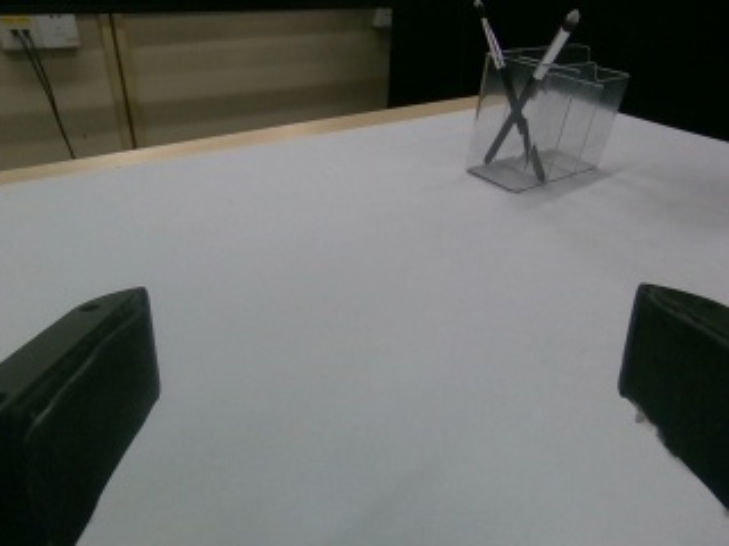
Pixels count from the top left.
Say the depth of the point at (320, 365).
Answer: 9in
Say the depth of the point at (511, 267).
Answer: 13in
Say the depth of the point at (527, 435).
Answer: 8in
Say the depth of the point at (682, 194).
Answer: 17in
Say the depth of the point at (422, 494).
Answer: 7in
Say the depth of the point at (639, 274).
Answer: 13in
